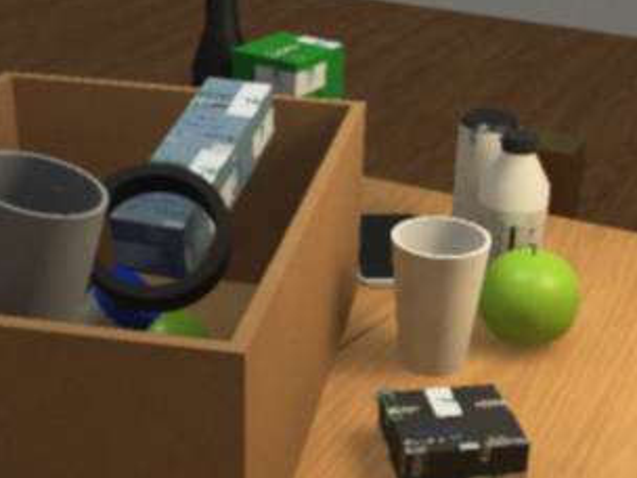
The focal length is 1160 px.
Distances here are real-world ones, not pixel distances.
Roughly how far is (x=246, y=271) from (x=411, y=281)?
7.85 inches

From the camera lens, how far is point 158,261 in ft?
2.46

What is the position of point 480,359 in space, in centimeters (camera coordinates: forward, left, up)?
(90.2, -12.7, -9.4)

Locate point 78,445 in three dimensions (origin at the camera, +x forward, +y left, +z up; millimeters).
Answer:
(607, 126, -108)

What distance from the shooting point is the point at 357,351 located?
91.0 cm

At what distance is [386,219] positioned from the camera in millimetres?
1119

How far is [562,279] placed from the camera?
0.89 meters

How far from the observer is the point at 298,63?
970 millimetres

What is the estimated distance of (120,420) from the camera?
23.43 inches

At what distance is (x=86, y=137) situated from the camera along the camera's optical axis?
0.97 metres

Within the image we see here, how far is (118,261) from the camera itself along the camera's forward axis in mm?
758

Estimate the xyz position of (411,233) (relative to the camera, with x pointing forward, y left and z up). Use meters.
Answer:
(0.883, -0.071, 0.004)

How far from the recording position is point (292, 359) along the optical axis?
0.70m
